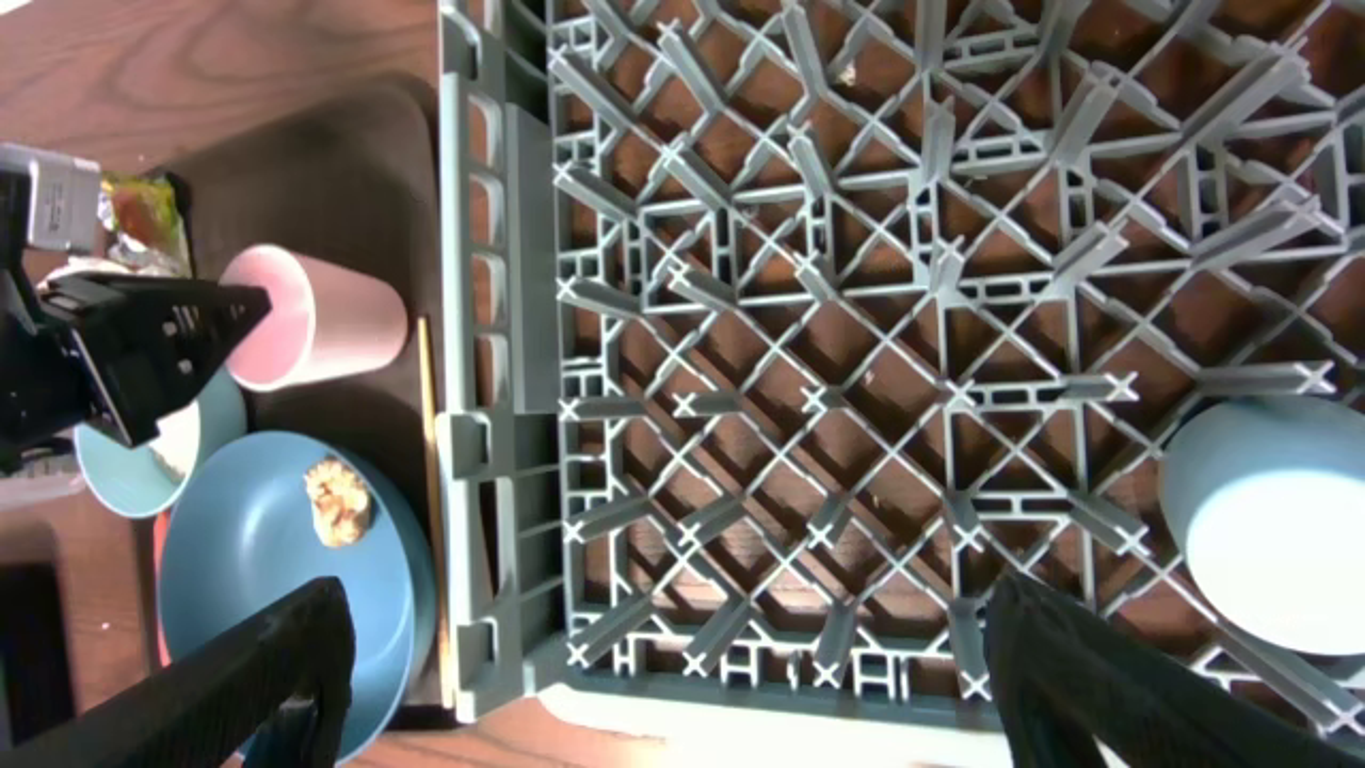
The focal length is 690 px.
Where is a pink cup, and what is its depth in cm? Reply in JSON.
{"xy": [329, 333], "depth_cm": 37.8}
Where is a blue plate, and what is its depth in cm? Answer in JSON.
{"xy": [244, 553], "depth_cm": 46.5}
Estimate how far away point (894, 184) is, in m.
0.34
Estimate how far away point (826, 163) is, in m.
0.32
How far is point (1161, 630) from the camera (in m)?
0.29
